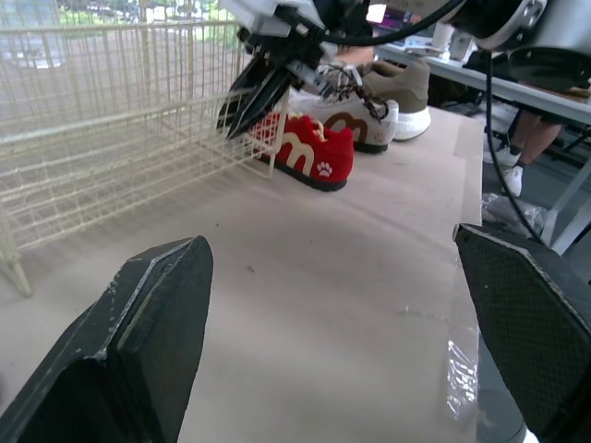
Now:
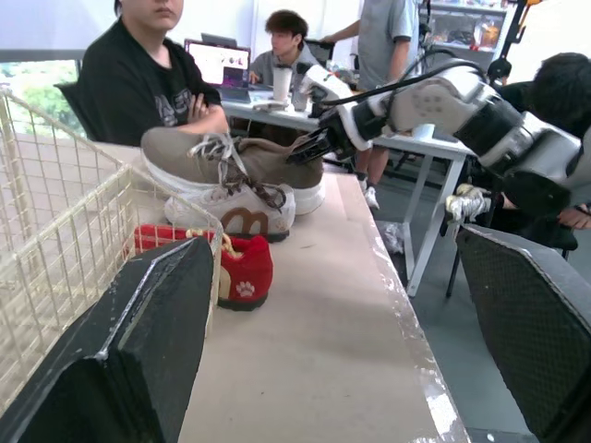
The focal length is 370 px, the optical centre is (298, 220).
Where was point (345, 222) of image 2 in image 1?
[450, 156]
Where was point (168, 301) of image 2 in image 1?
on the gripper
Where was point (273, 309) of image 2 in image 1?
[346, 197]
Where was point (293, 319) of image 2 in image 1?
[359, 208]
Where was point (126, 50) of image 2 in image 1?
out of view
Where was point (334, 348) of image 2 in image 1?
[386, 236]
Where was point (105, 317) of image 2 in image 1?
on the gripper
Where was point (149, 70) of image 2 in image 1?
out of view
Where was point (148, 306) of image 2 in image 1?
on the gripper
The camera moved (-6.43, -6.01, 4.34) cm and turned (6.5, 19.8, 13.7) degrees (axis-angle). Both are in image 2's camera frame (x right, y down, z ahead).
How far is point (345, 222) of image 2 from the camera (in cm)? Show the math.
Match in image 1: (450, 156)
Lens distortion: small
Without the rotation = (450, 156) rotated by (-6.5, -19.8, -13.7) degrees = (301, 185)
Shift in x = 301 − 345 = -44 px
Pixels from centre = 301 − 298 = 3 px
Depth = (focal length × move right − pixels from centre × move ahead) / shift = (370 × (-6.43) − 3 × 4.34) / (-44) = (-2379.1 − 13.02) / (-44) = -2392.12 / (-44) = 54.4 cm
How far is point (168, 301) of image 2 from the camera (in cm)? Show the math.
Match in image 1: it moves with the camera, so can't triangulate
Estimated depth ≈ 6.7 cm
